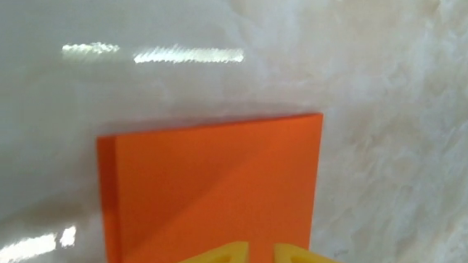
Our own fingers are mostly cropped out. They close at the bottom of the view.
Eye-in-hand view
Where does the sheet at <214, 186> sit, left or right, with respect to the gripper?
left

